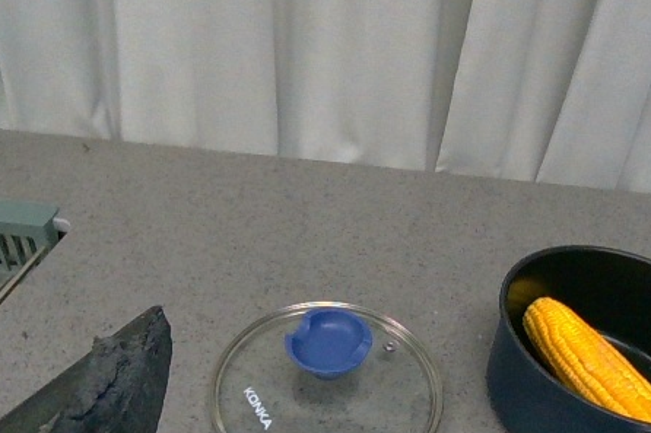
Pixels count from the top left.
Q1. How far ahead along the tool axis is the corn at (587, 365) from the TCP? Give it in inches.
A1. 8.1 in

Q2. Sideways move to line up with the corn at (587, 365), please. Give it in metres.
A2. 0.144 m right

